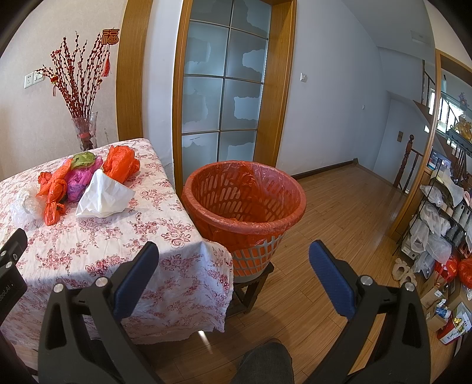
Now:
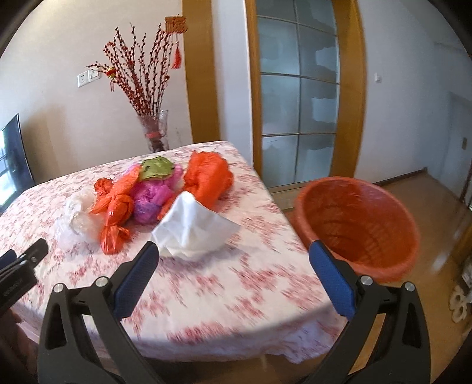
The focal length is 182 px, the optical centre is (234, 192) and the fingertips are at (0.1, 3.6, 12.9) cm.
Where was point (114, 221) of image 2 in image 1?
[54, 199]
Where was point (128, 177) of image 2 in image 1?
[63, 167]
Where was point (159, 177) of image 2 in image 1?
[85, 165]
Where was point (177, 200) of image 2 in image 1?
[93, 175]
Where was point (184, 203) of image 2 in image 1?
[97, 177]
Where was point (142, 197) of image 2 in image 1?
[72, 180]
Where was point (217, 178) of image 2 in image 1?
[124, 163]
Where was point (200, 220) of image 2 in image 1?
[106, 187]
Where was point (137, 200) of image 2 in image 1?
[69, 183]
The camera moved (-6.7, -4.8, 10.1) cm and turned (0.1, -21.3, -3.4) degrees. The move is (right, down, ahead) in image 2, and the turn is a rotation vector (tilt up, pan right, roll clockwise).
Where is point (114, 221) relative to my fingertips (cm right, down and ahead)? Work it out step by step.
Match in image 1: (54, 199)
Lens distortion: too large to triangulate
Depth by eye ≈ 22.7 cm
Right of the camera ≈ -18.1 cm
Down from the camera ≈ 4.3 cm
From the fingertips = (right, down, depth) - fingertips = (-18.1, 4.3, 22.7) - (0.1, 3.6, 12.9) = (-18.2, 0.7, 9.8) cm
Would closing now pinch that exact spot? no
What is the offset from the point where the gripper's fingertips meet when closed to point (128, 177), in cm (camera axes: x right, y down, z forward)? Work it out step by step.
Match in image 1: (63, 167)
Lens distortion: too large to triangulate
Depth by eye ≈ 28.0 cm
Right of the camera ≈ -18.8 cm
Down from the camera ≈ -2.7 cm
From the fingertips = (right, down, depth) - fingertips = (-18.8, -2.7, 28.0) - (0.1, 3.6, 12.9) = (-18.9, -6.3, 15.1) cm
Would closing now pinch that exact spot? no
